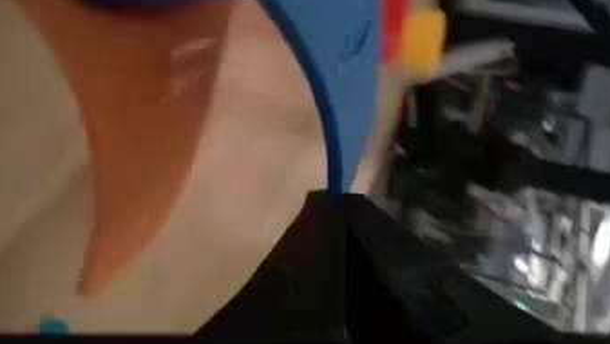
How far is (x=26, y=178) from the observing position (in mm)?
147

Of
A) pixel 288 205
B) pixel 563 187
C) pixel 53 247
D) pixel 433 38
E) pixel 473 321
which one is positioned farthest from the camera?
pixel 563 187

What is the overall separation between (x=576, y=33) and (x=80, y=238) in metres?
0.74

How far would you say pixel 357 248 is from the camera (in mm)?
82

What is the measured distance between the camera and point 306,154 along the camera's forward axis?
1.235 feet

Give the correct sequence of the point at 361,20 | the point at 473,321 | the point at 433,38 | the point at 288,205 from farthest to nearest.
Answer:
the point at 433,38 → the point at 288,205 → the point at 361,20 → the point at 473,321

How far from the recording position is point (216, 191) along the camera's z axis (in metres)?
0.26

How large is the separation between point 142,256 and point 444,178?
32.43 inches

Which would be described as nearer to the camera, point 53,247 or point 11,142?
point 11,142

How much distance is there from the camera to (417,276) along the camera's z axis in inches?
2.86

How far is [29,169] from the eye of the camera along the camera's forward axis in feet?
0.48

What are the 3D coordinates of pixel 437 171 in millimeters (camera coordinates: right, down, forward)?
(219, -3, 986)

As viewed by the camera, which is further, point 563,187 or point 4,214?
point 563,187

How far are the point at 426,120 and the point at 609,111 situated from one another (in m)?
3.39

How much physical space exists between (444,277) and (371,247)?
0.46 inches

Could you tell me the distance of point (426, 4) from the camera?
695 millimetres

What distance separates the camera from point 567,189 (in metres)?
0.91

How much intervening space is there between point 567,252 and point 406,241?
12.263ft

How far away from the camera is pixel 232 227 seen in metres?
0.29

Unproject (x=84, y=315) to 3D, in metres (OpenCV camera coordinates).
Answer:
(-0.071, 0.046, 0.189)

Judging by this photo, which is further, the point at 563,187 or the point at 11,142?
the point at 563,187

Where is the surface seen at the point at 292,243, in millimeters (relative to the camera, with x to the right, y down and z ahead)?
(-2, 10, 81)
